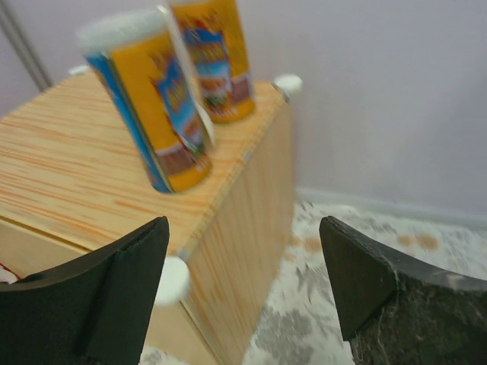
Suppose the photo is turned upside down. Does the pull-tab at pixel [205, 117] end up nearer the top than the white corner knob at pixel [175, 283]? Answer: No.
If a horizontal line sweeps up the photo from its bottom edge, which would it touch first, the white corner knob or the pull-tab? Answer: The white corner knob.
